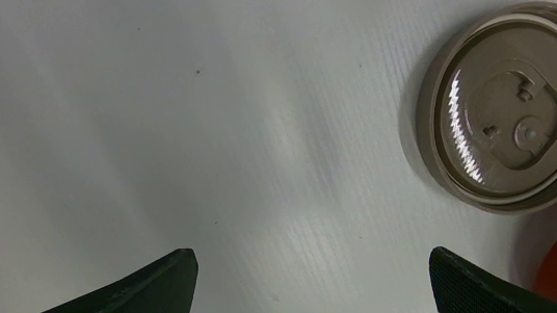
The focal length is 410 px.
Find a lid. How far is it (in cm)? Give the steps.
Pixel: (516, 102)
Edges: (516, 5), (516, 211)
Size in the image = 211 - 5 = 206 px
Actual size ~ 11.6 cm
Depth = focal length * actual size / size in the image = 410 * 11.6 / 206 = 23.1 cm
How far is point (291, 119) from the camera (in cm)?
21.8
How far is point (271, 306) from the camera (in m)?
0.243
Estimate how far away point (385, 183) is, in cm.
23.6
